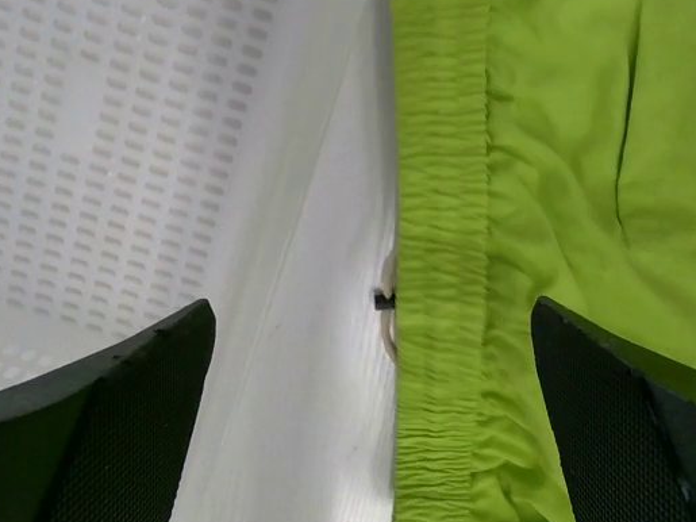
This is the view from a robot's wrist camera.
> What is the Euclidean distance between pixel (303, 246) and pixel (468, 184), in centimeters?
9.9 cm
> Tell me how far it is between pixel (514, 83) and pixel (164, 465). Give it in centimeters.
22.6 cm
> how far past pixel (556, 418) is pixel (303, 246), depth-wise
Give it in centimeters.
16.9 cm
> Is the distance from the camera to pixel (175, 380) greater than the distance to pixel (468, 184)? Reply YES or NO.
NO
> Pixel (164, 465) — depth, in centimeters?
11.6 cm
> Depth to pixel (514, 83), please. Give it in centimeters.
25.2 cm
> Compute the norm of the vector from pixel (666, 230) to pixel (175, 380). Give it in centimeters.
26.0 cm
